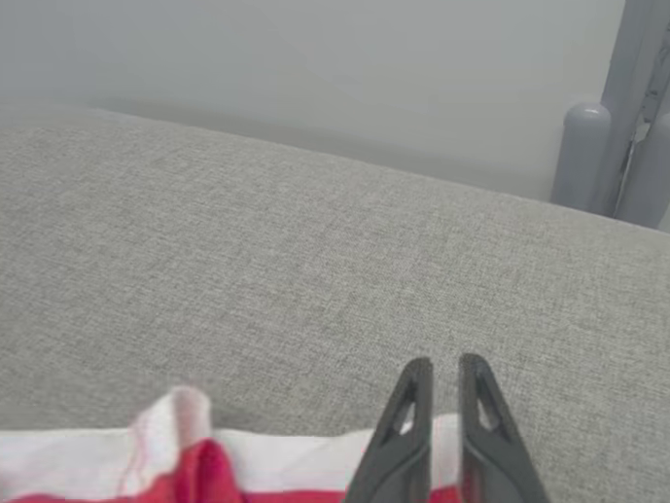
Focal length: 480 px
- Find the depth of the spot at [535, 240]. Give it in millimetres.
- approx. 171 millimetres
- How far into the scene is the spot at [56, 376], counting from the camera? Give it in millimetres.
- approx. 159 millimetres
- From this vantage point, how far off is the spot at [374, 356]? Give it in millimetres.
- approx. 143 millimetres
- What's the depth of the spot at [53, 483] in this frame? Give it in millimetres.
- approx. 127 millimetres
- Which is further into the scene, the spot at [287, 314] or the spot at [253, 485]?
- the spot at [287, 314]
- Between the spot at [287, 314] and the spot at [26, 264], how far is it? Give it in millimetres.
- approx. 105 millimetres
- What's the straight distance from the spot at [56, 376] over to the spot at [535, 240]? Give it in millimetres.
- approx. 163 millimetres
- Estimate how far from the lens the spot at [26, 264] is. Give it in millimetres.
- approx. 201 millimetres
